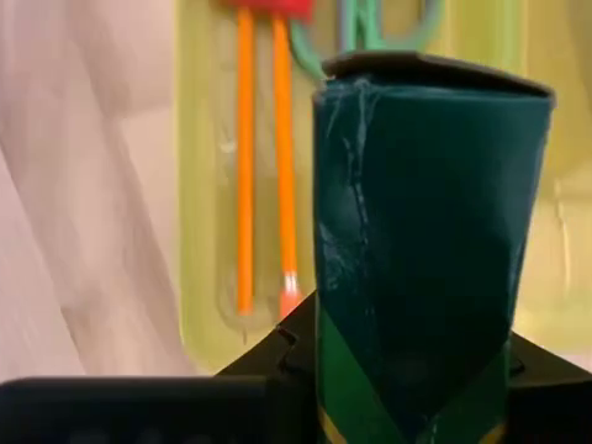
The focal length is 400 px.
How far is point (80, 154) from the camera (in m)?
0.19
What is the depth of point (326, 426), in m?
0.06
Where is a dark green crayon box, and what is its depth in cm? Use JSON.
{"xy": [427, 210], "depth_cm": 5.2}
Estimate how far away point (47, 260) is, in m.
0.19
